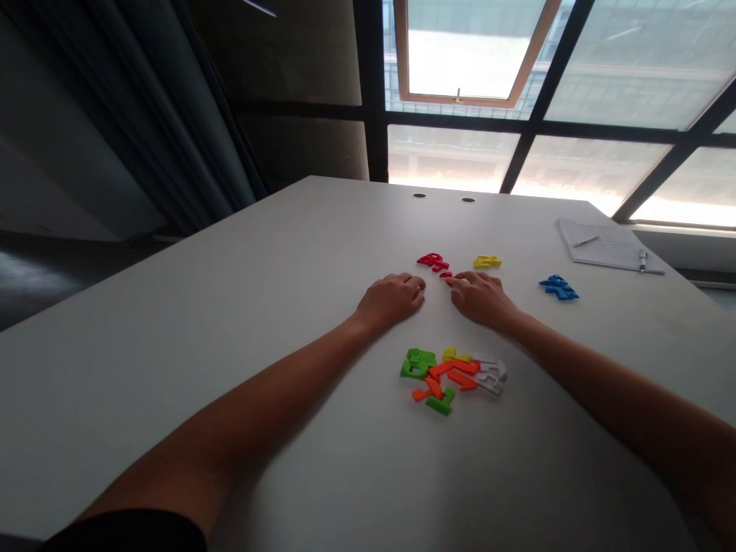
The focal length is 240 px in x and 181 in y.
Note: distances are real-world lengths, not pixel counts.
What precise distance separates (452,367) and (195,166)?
1866mm

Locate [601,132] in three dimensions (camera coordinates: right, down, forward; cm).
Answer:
(119.4, -98.5, 101.0)

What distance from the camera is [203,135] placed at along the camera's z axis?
1.416 meters

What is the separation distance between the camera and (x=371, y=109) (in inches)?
48.64

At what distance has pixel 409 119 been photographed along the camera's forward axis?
4.006 ft

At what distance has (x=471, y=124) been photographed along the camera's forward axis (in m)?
1.182

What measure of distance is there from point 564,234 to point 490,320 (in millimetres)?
545

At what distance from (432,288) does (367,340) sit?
196mm

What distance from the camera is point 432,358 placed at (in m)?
0.339

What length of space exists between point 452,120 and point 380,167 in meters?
0.501

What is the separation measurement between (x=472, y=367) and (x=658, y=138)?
1.918m

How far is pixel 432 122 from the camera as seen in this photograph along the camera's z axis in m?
1.220

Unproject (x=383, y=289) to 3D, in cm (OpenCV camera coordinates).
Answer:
(2.9, 3.0, 41.5)

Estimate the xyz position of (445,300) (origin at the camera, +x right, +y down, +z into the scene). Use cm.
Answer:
(15.0, 6.3, 44.2)

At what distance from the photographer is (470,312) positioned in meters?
0.388

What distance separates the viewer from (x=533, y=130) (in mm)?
1046

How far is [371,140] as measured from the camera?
1.384 meters

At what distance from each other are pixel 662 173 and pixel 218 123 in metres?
2.462
